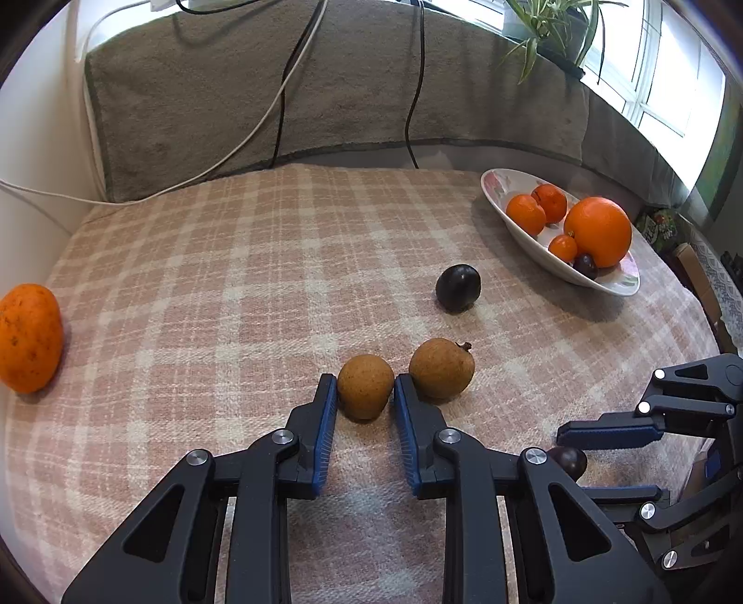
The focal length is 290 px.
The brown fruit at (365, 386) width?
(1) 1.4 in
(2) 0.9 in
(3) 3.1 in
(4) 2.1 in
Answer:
2
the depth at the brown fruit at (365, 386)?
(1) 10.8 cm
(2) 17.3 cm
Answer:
1
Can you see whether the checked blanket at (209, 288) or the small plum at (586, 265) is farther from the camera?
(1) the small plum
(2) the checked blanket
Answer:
1
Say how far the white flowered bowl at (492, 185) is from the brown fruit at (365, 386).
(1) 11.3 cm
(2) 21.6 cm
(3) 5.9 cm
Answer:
2
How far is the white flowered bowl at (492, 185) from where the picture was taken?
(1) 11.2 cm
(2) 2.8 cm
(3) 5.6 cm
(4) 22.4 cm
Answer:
4
